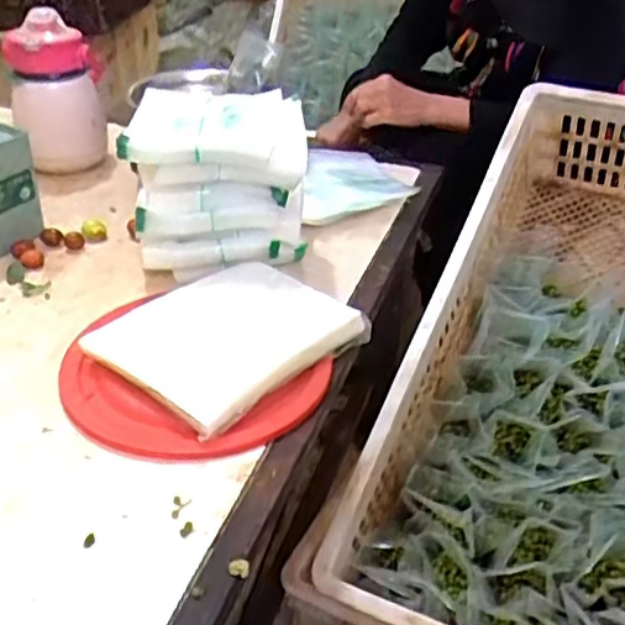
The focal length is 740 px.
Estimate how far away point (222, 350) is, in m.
0.664
